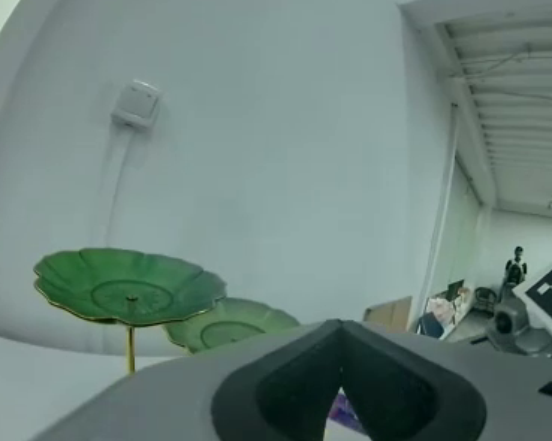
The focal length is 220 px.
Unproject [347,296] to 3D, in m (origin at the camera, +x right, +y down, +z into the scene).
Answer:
(0.311, 0.351, 0.958)

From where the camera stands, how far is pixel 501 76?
1.05 metres

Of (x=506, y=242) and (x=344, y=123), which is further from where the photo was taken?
(x=506, y=242)

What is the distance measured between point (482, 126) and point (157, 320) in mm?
3121

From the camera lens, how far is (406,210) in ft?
3.80

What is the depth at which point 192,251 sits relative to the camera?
0.58 metres

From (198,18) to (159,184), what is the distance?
0.42m

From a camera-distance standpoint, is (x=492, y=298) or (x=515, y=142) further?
(x=492, y=298)

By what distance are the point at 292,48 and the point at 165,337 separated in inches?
35.39

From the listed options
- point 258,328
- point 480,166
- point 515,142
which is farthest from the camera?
point 480,166

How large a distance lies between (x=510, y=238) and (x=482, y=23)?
4612 mm

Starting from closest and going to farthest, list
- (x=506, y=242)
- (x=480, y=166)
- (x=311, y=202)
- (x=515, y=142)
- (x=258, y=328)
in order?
(x=258, y=328) → (x=311, y=202) → (x=515, y=142) → (x=480, y=166) → (x=506, y=242)

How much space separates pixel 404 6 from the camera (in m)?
0.81

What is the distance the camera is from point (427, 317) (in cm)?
155.5

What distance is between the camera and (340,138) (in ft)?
2.56

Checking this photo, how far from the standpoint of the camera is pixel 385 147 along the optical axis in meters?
0.95

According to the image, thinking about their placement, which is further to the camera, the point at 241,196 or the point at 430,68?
the point at 430,68

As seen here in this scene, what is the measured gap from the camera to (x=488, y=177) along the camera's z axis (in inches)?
96.30

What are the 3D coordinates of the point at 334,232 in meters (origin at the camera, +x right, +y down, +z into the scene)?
(0.220, 0.047, 0.841)

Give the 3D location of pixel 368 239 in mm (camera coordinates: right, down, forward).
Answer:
(425, 95, 983)

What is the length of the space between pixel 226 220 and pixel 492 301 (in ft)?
18.13

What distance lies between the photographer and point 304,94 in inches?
26.21

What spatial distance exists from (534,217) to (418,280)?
442.4cm
